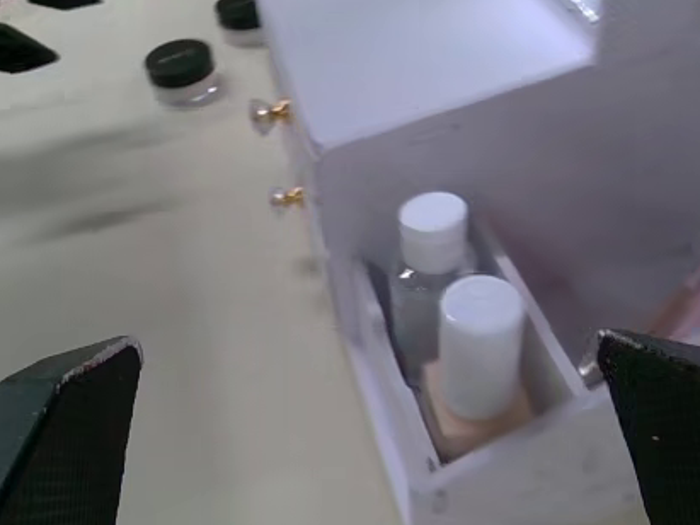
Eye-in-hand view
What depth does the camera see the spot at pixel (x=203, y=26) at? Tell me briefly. Roughly 61.8cm from the viewpoint.
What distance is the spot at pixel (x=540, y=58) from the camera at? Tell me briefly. Roughly 28.9cm.
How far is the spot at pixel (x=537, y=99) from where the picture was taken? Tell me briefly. Roughly 28.4cm.
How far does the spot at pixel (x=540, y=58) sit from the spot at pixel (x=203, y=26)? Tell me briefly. Around 41.3cm, point to point.
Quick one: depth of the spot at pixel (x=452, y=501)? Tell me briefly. About 22.4cm from the camera.
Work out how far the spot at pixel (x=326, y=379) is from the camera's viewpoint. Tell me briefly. 33.5cm from the camera.
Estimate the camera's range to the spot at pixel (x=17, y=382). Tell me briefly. Roughly 7.2cm from the viewpoint.
